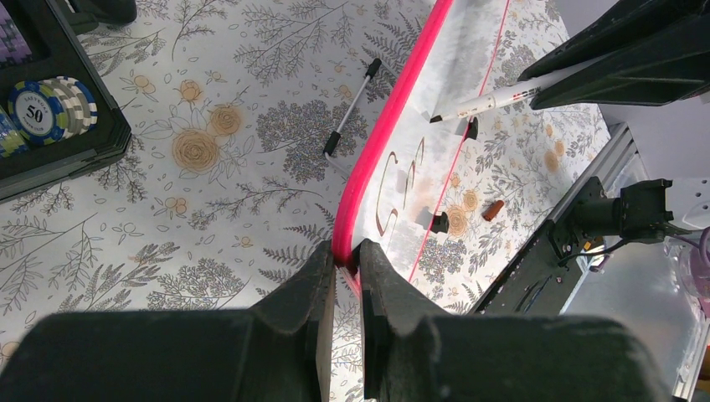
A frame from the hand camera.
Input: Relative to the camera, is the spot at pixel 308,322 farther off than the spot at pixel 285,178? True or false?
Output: false
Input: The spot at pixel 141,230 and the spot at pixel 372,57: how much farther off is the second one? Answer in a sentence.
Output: The range offset of the spot at pixel 372,57 beyond the spot at pixel 141,230 is 14.5 centimeters.
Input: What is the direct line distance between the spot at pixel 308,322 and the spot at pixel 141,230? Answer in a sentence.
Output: The distance of the spot at pixel 308,322 from the spot at pixel 141,230 is about 28.3 centimeters.
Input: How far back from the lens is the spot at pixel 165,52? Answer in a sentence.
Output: The camera is separated from the spot at pixel 165,52 by 31.9 centimeters.
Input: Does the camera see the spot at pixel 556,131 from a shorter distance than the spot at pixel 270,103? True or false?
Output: false
